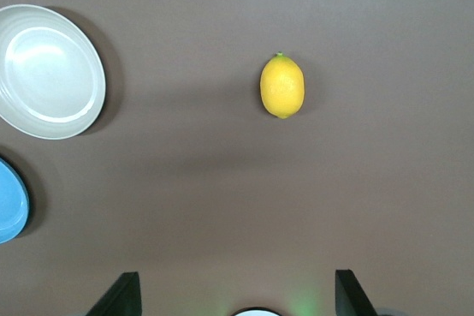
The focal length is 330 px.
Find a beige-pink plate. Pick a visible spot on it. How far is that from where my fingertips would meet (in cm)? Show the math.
Where the fingertips would meet: at (238, 275), depth ~ 16.4 cm
Beige-pink plate: at (42, 71), depth ~ 51.2 cm
Ahead = object depth - fingertip depth = 51.2 - 16.4 = 34.8 cm
Right of the fingertips ~ -32.9 cm
Down from the fingertips ~ -19.0 cm
Straight-line distance = sqrt(ahead**2 + right**2 + down**2) = sqrt(34.8**2 + (-32.9)**2 + (-19.0)**2) = 51.5 cm
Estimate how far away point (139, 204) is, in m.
0.595
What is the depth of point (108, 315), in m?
0.117
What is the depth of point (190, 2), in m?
0.476
